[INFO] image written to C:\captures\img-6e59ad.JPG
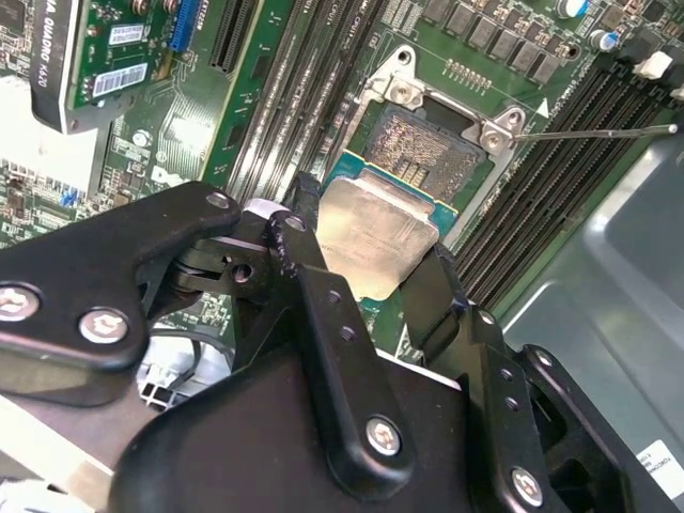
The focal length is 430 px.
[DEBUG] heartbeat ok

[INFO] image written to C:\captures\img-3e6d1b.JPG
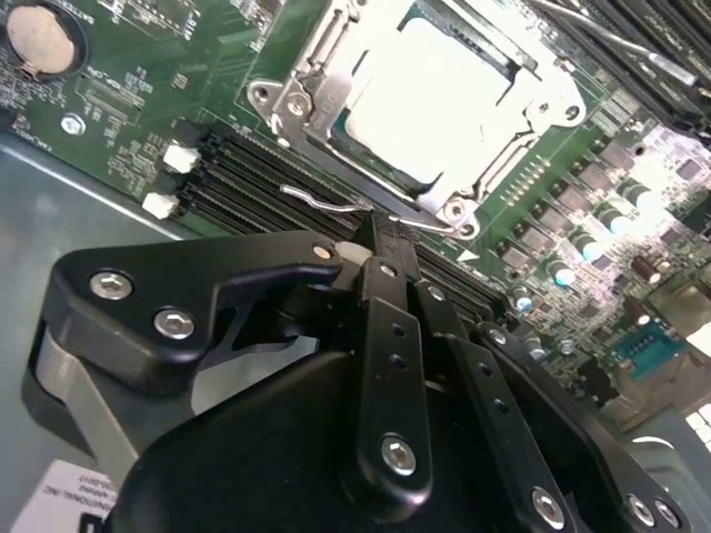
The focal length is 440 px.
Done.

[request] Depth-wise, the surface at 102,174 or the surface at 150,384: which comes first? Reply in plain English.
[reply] Going with the surface at 150,384.
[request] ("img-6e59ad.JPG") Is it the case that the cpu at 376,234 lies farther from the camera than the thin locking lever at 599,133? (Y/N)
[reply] N
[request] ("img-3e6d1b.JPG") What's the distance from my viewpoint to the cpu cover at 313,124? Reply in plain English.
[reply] Looks like 15.1 cm.
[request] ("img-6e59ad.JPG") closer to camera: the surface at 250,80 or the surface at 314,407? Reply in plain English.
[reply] I'd say the surface at 314,407.
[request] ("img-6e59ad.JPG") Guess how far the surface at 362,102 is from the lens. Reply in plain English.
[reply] 18.4 cm.
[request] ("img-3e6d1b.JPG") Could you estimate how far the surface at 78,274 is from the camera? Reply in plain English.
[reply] About 6.9 cm from the camera.
